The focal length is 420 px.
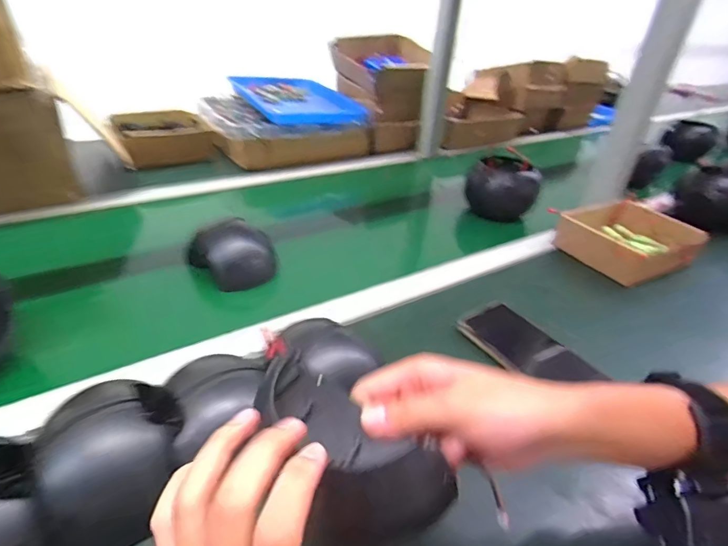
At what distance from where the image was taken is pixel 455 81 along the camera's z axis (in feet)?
7.04

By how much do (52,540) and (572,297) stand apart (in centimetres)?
61.9

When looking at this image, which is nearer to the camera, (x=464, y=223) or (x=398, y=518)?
(x=398, y=518)

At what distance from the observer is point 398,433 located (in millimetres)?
222

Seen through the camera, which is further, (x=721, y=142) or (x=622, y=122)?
(x=721, y=142)

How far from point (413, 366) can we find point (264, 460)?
10.7 centimetres

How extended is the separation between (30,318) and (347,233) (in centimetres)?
74.5

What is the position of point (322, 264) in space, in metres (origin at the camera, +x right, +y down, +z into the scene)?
(-0.121, -0.026, 1.207)

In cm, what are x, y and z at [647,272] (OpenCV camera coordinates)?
(40.4, -0.2, 60.8)

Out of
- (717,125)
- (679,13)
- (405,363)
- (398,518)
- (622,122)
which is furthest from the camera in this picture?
(717,125)

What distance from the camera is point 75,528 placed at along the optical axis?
0.27 metres

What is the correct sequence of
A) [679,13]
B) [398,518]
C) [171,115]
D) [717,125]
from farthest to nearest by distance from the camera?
[717,125]
[171,115]
[679,13]
[398,518]

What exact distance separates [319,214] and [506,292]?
0.66 m

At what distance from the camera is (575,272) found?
618 mm

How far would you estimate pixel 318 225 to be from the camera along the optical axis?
1158 mm

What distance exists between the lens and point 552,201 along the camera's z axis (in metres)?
1.11

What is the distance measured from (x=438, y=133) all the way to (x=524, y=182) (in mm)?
402

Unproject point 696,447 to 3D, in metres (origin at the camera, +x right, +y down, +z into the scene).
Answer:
(0.189, 0.099, 0.243)

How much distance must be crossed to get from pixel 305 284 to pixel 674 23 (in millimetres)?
938

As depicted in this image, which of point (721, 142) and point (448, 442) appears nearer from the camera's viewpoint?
point (448, 442)

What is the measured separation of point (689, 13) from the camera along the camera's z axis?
0.55 m

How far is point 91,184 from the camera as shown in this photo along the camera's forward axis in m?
0.80

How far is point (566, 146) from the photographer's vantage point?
136.7 centimetres
